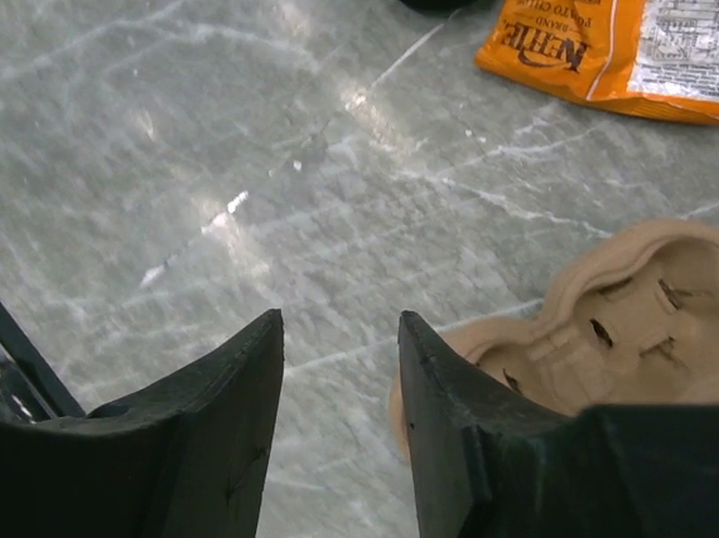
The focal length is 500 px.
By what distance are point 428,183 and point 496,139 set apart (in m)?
0.055

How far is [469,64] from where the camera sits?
335mm

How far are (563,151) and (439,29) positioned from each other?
119 mm

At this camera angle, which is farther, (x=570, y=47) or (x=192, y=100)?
(x=192, y=100)

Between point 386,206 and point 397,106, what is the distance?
0.070m

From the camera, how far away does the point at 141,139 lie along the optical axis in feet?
1.208

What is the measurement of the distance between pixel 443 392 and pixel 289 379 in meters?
0.296

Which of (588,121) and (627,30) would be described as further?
(588,121)

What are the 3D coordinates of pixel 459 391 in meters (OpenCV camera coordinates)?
(0.017, 0.021, 0.086)

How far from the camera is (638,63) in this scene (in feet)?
0.997

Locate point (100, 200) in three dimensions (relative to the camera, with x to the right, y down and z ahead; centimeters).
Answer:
(-19.8, -5.2, 37.6)

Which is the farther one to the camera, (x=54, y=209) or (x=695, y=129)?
(x=54, y=209)

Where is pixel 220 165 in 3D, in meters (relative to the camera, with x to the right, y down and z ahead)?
(-0.102, -0.076, 0.362)

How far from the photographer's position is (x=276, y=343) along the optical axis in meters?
0.139

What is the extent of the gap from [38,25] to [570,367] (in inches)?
17.57

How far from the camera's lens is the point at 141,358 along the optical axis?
381 mm

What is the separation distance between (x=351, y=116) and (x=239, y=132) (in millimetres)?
83

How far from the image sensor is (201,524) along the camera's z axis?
7.6 centimetres

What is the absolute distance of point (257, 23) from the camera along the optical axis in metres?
0.350

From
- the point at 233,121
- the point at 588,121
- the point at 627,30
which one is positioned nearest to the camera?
the point at 627,30

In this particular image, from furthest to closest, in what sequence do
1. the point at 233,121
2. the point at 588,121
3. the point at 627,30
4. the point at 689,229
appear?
the point at 233,121
the point at 588,121
the point at 627,30
the point at 689,229

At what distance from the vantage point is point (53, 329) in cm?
38.9

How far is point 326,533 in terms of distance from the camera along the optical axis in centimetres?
37.3
